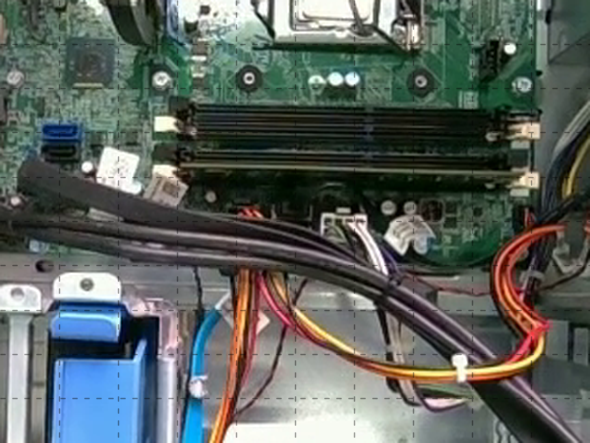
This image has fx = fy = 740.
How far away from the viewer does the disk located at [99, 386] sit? 18 cm
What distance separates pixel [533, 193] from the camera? 34 cm
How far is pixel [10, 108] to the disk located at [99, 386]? 19 cm
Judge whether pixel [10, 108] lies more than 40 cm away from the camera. no
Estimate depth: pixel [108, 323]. 17 cm
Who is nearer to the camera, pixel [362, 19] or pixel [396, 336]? pixel [396, 336]
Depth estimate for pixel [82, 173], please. 31 cm
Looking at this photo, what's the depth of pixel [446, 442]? 34 cm
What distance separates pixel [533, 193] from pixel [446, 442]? 12 cm
